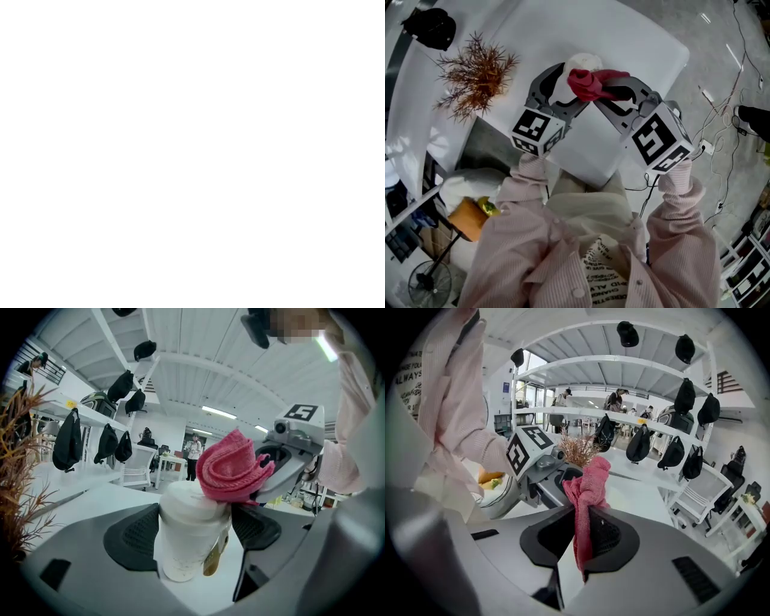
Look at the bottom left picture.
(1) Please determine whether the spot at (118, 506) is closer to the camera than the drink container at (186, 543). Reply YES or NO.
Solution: NO
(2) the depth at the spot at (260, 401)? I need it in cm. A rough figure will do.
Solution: 209
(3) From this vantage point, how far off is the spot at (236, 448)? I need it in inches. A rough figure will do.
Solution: 3
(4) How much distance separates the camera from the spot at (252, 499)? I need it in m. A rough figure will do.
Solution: 0.08
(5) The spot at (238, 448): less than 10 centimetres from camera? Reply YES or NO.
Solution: YES
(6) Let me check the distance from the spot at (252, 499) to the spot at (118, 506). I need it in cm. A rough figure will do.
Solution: 42
